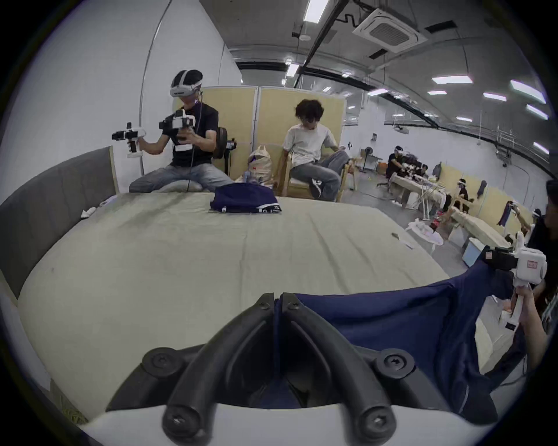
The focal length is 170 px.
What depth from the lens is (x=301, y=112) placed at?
1271 mm

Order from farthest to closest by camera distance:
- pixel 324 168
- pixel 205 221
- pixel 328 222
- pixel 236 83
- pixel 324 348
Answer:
pixel 236 83
pixel 324 168
pixel 328 222
pixel 205 221
pixel 324 348

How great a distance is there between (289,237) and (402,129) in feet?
31.55

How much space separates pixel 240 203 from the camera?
2.503 feet

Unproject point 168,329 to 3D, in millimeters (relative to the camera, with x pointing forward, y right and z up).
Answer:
(252, -237, -227)

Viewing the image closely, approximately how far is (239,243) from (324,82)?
7.75 meters

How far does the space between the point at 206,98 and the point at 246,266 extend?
6.241ft

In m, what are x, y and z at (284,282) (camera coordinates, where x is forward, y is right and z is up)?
(0.427, 0.016, -0.158)

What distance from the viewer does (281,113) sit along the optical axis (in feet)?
5.16

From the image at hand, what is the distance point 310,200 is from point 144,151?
1598 millimetres

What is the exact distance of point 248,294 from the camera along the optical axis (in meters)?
0.38

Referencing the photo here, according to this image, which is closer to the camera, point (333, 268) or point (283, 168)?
point (333, 268)

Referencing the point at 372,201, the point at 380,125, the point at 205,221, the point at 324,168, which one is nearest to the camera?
the point at 205,221

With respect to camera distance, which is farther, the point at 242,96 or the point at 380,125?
the point at 380,125

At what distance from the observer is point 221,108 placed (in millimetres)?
1461

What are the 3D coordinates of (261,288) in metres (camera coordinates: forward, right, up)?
(0.402, -0.045, -0.166)

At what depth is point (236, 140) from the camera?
5.460 ft

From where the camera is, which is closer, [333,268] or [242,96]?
[333,268]

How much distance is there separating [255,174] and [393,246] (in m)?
1.42

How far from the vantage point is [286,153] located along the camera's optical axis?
1.58 metres

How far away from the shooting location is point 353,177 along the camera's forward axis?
10.222ft

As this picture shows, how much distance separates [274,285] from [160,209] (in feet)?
2.33

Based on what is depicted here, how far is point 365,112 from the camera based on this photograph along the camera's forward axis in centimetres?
578.8
